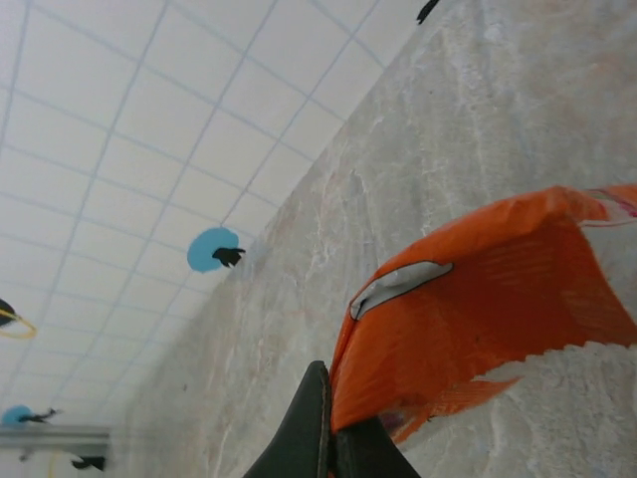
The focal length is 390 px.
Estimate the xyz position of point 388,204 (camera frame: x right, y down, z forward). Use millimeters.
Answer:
(54, -28, 315)

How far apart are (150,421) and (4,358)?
244 millimetres

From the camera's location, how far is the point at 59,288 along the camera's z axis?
0.523 meters

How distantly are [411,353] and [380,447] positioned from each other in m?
0.030

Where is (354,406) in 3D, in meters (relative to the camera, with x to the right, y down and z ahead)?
(0.006, 0.030, 0.069)

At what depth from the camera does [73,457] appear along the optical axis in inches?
30.29

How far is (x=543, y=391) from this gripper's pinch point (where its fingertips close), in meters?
0.142

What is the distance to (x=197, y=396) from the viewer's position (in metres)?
0.494

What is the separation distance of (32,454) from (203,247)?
0.597m

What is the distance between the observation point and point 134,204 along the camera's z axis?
0.459 meters

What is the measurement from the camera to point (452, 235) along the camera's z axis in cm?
8.9

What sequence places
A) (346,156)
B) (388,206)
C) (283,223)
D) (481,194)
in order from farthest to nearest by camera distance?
(283,223), (346,156), (388,206), (481,194)

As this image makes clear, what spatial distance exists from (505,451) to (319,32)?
1.195 ft

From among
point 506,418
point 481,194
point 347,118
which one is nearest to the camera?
point 506,418

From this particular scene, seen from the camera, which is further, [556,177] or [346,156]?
[346,156]

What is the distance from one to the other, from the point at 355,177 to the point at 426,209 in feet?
0.331

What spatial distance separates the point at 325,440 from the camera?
6.3 centimetres

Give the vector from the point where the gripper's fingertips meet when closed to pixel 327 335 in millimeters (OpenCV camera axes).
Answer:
(3, 45, 231)

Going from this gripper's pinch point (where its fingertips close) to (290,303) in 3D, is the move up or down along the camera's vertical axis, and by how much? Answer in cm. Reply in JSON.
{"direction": "down", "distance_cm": 2.8}

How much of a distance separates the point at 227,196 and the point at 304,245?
0.140 meters

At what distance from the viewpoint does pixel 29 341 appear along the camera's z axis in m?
0.581

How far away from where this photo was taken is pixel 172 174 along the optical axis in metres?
0.443

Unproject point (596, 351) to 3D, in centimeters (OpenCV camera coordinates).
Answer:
(12.3, 5.0, 17.2)

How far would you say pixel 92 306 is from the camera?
559 mm

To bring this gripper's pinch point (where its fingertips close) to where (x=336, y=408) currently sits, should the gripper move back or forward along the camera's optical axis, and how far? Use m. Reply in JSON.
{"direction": "back", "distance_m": 0.025}

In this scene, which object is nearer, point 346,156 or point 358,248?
point 358,248
